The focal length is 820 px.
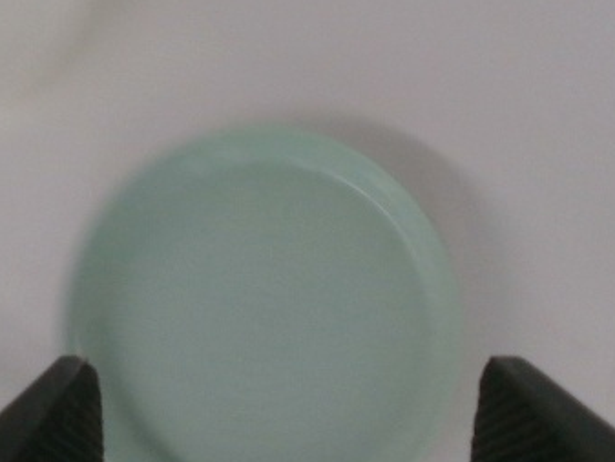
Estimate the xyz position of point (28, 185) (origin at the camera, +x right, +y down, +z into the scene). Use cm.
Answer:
(-15.0, -2.4, 43.3)

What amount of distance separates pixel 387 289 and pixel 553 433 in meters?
0.290

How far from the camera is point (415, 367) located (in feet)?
1.233

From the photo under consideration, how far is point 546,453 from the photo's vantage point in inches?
3.80

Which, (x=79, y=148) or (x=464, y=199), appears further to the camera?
(x=79, y=148)

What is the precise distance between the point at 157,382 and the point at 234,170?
11.0 cm

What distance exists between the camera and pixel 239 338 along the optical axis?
1.287 ft

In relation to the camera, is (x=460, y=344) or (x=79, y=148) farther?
(x=79, y=148)

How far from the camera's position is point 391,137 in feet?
1.328

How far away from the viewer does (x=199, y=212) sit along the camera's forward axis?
41.0 cm

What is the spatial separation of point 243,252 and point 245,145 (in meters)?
0.055

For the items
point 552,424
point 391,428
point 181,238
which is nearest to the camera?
point 552,424

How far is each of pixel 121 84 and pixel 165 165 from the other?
0.184ft

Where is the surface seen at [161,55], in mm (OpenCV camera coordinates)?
(-78, -94, 435)

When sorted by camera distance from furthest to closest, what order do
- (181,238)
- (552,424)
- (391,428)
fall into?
1. (181,238)
2. (391,428)
3. (552,424)

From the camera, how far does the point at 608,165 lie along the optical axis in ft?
1.268

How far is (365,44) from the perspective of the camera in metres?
0.417

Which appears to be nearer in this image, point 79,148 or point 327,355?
point 327,355

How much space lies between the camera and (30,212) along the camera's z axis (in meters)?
0.429

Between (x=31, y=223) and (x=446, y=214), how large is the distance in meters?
0.213

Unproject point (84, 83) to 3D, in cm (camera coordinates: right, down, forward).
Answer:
(-12.1, -8.1, 43.9)

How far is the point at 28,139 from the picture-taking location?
439 mm

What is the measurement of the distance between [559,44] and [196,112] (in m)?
0.180
